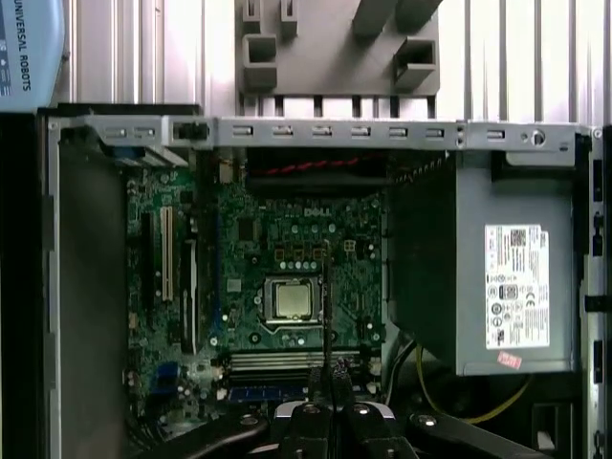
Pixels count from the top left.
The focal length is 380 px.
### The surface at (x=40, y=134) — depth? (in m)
The surface at (x=40, y=134) sits about 0.204 metres away.

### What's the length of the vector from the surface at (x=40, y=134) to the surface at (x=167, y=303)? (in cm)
Just about 19.5 centimetres.

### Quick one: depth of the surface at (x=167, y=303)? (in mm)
Estimated at 357 millimetres.

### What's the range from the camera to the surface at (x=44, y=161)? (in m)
Depth: 0.205 metres.

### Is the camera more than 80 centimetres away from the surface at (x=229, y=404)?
No.

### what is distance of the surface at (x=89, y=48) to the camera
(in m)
Estimated at 0.370 metres.

